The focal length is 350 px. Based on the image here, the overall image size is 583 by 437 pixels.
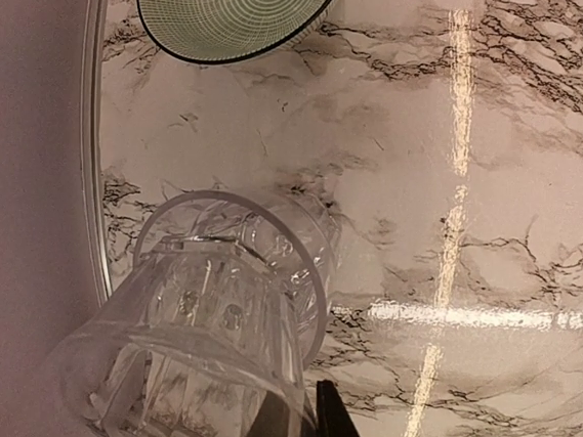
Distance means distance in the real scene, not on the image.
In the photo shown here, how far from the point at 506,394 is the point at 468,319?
72mm

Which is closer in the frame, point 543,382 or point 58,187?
point 543,382

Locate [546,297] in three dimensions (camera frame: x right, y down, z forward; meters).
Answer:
(0.154, 0.048, 0.166)

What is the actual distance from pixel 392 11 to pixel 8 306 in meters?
0.355

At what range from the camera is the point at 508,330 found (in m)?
0.177

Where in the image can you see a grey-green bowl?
(234,5)

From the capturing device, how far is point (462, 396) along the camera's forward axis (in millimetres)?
194

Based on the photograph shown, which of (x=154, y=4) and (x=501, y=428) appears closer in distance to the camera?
(x=154, y=4)

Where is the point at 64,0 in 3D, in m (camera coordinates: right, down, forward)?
(-0.217, -0.205, 0.233)

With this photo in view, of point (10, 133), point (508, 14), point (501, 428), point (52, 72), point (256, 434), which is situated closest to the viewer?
point (256, 434)

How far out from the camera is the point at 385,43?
168 millimetres

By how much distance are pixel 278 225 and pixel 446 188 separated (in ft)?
0.326

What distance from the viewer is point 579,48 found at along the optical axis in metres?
0.132

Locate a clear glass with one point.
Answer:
(206, 343)

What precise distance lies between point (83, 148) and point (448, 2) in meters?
0.285

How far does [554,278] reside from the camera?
0.534ft

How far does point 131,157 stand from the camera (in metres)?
0.234

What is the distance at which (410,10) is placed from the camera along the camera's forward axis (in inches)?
6.30

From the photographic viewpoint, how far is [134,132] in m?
0.229
